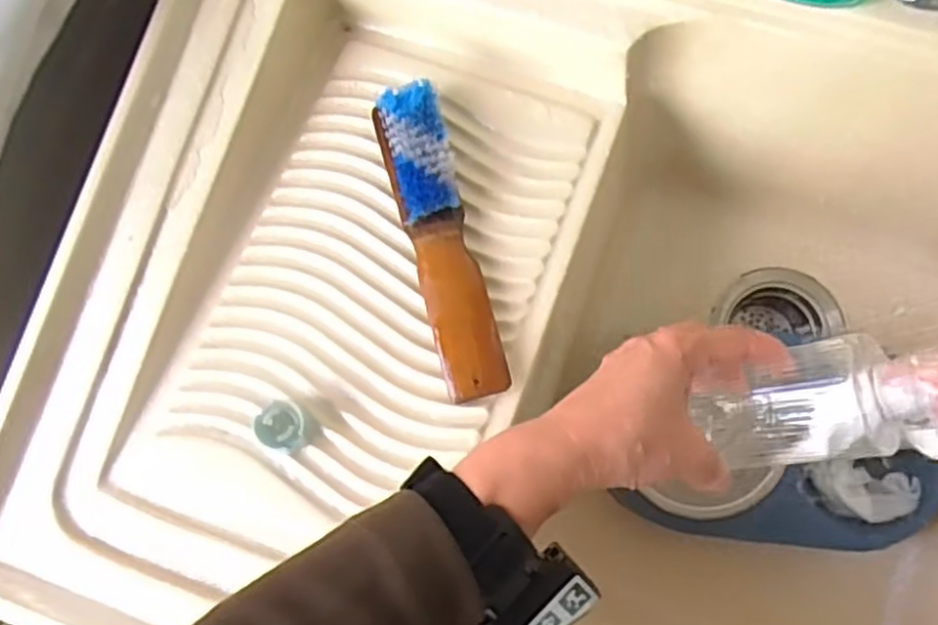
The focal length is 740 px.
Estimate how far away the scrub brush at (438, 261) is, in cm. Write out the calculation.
Opposite edges: (399, 87), (481, 398)
True span across the view ≈ 20.2 cm
Span in pixels = √((481 - 399)² + (398 - 87)²) = 322 px
Depth = focal length × true span / span in pixels = 740 × 20.2 / 322 = 46.4 cm
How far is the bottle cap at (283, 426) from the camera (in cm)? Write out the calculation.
Opposite edges: (252, 426), (307, 427)
True span across the view ≈ 3.3 cm
Span in pixels = √((307 - 252)² + (427 - 426)²) = 55 px
Depth = focal length × true span / span in pixels = 740 × 3.3 / 55 = 44.4 cm
